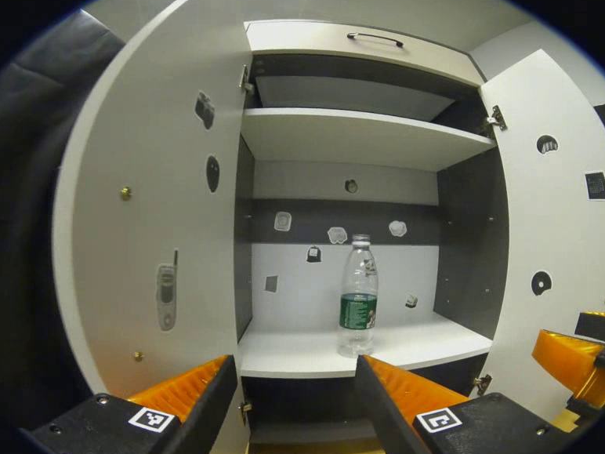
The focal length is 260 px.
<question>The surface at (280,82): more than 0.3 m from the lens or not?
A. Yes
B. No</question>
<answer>A</answer>
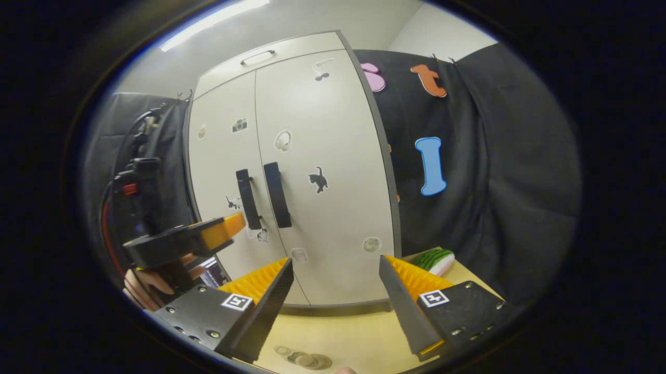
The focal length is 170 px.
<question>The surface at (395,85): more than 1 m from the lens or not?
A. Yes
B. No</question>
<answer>B</answer>
